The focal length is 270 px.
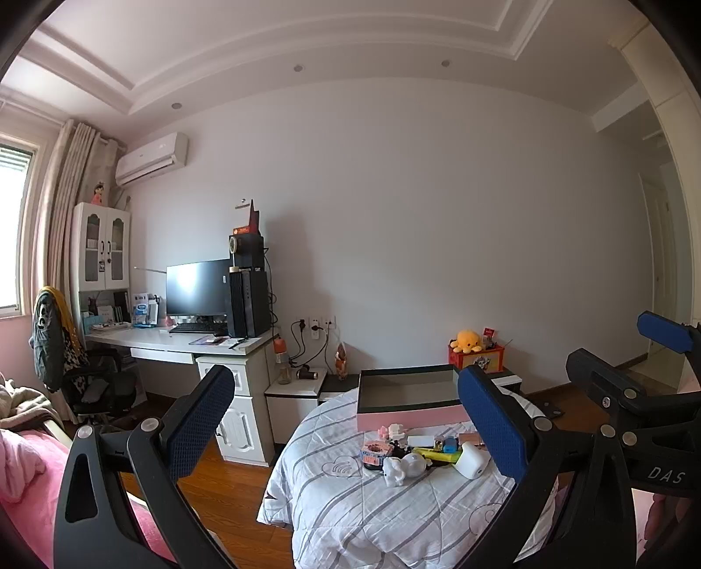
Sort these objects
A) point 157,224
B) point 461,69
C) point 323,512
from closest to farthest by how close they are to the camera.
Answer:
point 323,512
point 461,69
point 157,224

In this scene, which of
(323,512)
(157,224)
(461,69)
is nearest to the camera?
(323,512)

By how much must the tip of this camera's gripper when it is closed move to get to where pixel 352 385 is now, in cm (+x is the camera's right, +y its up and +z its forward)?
(4.9, -53.3, 137.0)

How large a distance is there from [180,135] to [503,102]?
2670mm

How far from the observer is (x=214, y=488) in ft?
3.213

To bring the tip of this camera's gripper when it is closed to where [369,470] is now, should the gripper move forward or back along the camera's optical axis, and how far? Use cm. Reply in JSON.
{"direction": "forward", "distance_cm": 24.5}

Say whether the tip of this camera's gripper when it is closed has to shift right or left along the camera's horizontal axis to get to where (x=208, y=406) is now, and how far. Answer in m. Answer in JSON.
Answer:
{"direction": "left", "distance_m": 0.049}

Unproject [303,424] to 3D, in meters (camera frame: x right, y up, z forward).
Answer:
(-0.090, -0.308, 0.550)

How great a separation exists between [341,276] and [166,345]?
1.124 metres

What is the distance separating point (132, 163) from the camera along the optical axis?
64.46 inches

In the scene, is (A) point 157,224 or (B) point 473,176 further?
(A) point 157,224

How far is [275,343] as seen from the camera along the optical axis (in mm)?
1428

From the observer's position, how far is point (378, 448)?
1.289 ft

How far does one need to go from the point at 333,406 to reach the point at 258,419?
82.9 centimetres

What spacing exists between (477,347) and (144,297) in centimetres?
247.3

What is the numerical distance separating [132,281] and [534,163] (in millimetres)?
3472

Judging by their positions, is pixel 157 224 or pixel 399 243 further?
pixel 157 224

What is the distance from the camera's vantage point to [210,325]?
1.584 m

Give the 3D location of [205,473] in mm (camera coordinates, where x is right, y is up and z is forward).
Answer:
(-763, -1026, 1088)

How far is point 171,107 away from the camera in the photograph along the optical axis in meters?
1.537

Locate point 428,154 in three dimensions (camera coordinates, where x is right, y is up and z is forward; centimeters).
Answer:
(58.0, 91.1, 162.1)

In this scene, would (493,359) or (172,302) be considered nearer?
(493,359)

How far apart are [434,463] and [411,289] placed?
4.387 ft

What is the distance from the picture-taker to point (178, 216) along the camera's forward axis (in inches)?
70.08

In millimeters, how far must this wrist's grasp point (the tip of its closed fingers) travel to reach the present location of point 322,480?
358

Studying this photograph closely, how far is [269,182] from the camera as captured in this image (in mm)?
1712

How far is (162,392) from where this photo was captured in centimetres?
184.7
